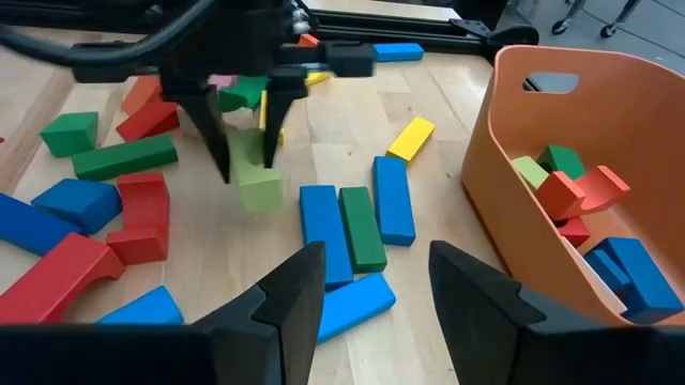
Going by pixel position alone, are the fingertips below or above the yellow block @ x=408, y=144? Below.
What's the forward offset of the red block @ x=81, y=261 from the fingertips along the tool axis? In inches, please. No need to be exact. 3 in.
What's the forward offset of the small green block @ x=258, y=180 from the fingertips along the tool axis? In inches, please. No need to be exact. 5 in.
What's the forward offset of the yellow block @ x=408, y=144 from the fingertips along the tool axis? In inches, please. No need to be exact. 10 in.
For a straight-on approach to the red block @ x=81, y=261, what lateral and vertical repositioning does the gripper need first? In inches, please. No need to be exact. 6 in left / 2 in down.
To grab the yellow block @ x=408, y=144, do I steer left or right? Right.
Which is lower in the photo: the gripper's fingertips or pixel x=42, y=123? The gripper's fingertips.
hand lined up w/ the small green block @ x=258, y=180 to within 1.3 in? No.
